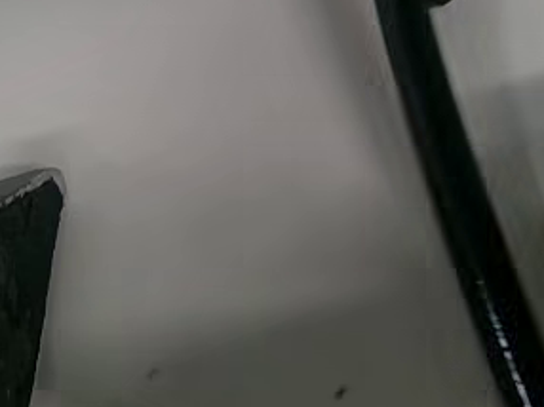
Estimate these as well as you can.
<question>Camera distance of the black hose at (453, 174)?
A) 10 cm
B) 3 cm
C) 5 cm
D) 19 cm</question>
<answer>A) 10 cm</answer>
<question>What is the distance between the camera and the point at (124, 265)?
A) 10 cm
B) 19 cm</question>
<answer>A) 10 cm</answer>
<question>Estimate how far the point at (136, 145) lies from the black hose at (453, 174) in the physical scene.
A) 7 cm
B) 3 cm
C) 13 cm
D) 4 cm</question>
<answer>D) 4 cm</answer>
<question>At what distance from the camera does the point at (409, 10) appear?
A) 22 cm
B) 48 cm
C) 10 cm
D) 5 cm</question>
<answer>C) 10 cm</answer>
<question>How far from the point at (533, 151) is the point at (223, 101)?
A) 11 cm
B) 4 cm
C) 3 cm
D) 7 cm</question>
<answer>B) 4 cm</answer>
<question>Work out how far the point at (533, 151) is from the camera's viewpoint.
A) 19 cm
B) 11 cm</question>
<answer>B) 11 cm</answer>
